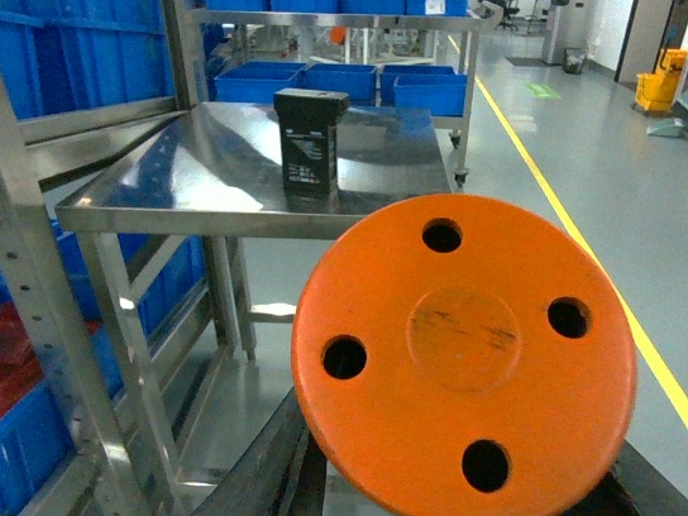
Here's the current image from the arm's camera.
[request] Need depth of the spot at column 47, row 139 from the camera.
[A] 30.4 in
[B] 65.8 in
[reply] A
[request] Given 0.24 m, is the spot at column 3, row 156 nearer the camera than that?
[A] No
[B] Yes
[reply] A
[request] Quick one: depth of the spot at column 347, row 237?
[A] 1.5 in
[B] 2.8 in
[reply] B
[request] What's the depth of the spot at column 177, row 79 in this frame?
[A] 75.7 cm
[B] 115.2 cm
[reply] B
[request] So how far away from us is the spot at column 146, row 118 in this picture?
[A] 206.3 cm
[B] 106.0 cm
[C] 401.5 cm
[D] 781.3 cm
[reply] B
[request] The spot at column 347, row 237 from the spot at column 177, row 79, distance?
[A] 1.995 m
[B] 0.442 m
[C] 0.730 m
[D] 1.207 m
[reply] D
